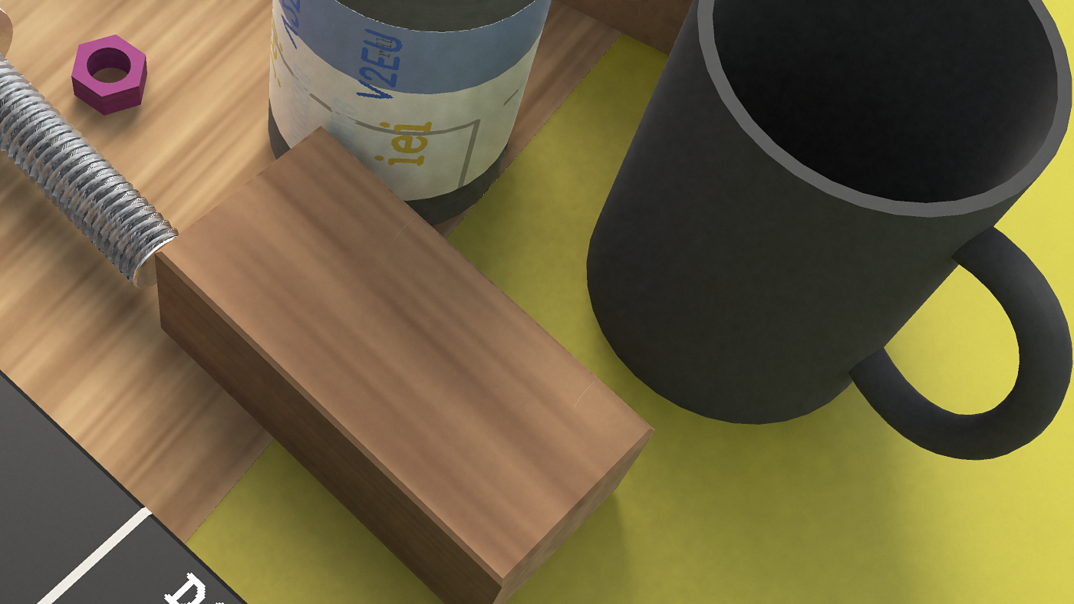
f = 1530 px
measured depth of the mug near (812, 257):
29.6 centimeters
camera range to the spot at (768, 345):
33.0 centimeters
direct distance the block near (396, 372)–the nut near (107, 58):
12.3 centimeters
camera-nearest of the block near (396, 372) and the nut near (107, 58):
The block
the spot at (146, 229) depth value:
33.8 centimeters
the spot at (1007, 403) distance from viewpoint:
31.2 centimeters
